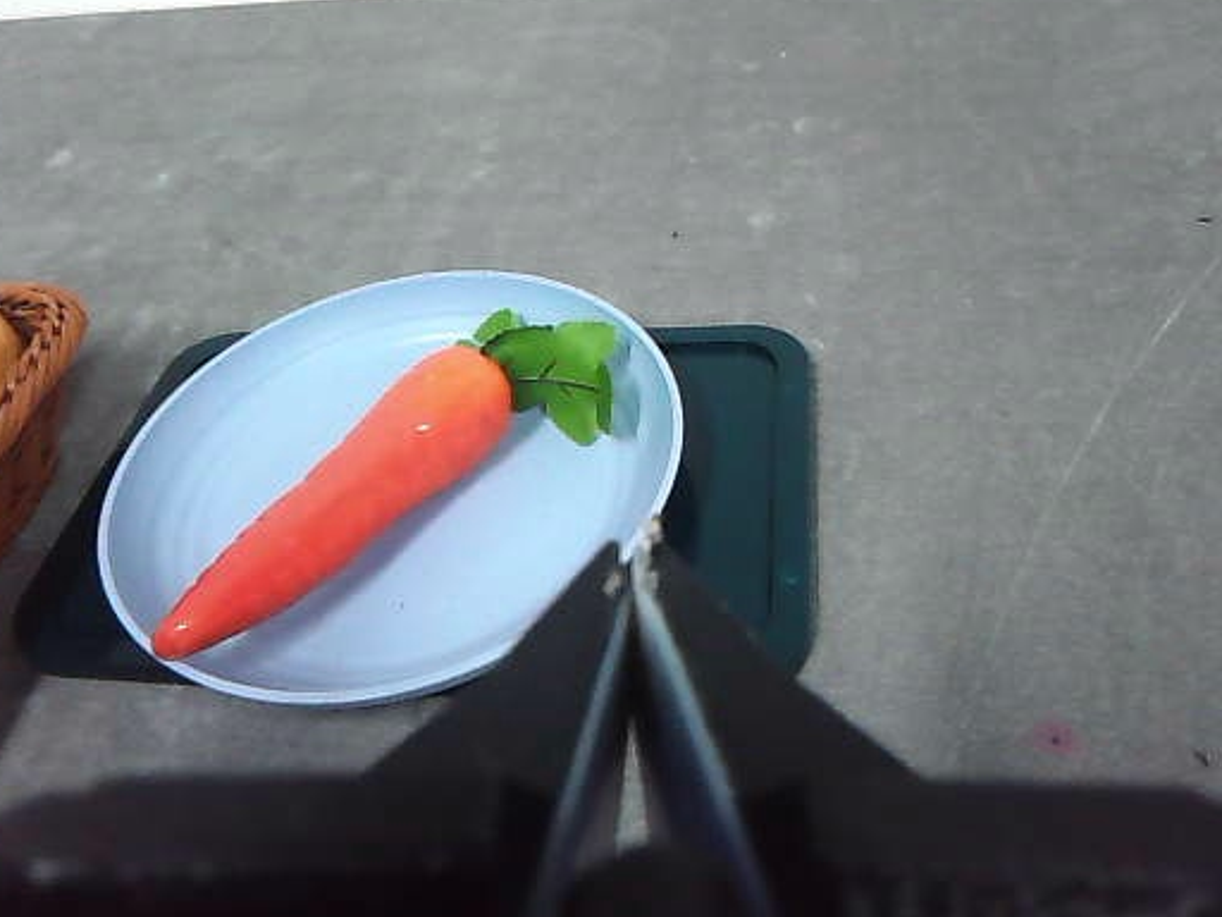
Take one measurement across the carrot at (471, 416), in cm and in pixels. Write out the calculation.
True size ≈ 14.9 cm
Endpoints: (218, 555), (614, 338)
Size in the image = √((614 - 218)² + (555 - 338)²) = 452 px
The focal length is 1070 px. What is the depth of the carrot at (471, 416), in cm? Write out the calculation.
Distance = focal length · true size / size in the image = 1070 · 14.9 / 452 = 35.3 cm
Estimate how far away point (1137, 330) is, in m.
0.413
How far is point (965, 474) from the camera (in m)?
0.371
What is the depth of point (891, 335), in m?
0.428
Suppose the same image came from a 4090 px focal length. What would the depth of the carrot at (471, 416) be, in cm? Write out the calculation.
Distance = focal length · true size / size in the image = 4090 · 14.9 / 452 = 134.8 cm
